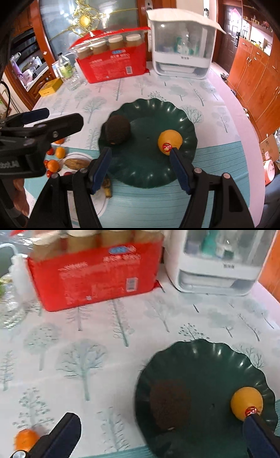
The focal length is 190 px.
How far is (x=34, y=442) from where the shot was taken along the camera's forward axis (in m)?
0.214

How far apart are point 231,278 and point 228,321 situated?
0.436 ft

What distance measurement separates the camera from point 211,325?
1.355 ft

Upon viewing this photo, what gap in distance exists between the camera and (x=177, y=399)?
241mm

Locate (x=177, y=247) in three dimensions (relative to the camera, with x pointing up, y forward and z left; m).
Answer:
(0.221, 0.396, -0.080)

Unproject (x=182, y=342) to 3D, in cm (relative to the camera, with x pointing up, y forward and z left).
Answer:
(0.4, 34.0, -7.6)

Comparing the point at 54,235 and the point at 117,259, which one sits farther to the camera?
the point at 117,259

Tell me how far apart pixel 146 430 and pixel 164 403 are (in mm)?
46

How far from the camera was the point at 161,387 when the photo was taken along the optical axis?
0.251 meters

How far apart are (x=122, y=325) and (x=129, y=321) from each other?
0.062ft

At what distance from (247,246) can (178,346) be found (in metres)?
0.322

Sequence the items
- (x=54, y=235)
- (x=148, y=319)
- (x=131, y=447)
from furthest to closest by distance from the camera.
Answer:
(x=148, y=319) > (x=54, y=235) > (x=131, y=447)

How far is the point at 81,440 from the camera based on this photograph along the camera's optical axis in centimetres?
25.1

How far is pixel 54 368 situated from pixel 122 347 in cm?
13.4

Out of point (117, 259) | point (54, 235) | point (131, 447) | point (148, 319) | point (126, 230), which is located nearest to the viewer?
point (131, 447)

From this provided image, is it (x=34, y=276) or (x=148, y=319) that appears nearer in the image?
(x=34, y=276)

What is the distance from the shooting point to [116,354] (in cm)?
35.2

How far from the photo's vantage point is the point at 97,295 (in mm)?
427

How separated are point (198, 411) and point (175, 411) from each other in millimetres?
63

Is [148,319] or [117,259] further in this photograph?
[148,319]

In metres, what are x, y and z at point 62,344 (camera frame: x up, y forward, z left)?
(0.002, 0.364, 0.154)

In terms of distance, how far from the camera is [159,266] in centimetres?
57.2

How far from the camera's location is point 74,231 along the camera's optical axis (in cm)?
29.5
